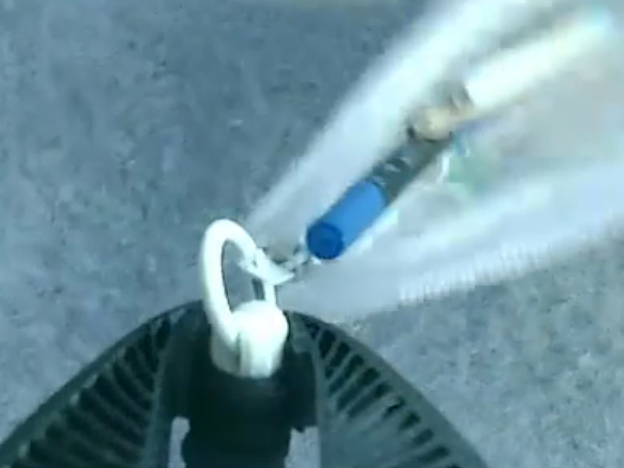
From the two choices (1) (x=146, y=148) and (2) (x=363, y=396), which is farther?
(1) (x=146, y=148)

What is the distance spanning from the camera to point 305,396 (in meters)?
0.118

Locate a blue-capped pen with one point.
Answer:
(358, 213)

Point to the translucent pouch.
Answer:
(576, 117)

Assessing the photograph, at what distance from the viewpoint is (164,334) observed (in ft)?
0.391

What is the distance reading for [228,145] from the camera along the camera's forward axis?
1.029 ft

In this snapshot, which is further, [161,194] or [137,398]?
[161,194]

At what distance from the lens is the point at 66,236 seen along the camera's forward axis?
11.47 inches

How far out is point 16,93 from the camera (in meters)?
0.301

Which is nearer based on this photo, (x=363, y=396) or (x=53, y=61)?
(x=363, y=396)

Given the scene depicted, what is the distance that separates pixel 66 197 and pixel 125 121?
4.2 cm

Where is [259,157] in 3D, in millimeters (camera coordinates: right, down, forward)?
(-23, -33, 315)

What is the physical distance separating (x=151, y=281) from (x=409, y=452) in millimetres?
216

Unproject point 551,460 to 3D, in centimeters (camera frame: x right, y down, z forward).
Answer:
(9.8, 9.3, 30.8)

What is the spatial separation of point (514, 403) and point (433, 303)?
5.2 cm

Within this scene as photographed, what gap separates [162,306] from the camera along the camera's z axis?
0.292 m

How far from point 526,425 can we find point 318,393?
22.9 centimetres

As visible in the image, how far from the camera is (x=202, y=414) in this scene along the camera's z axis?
0.390ft

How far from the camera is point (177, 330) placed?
0.118 meters
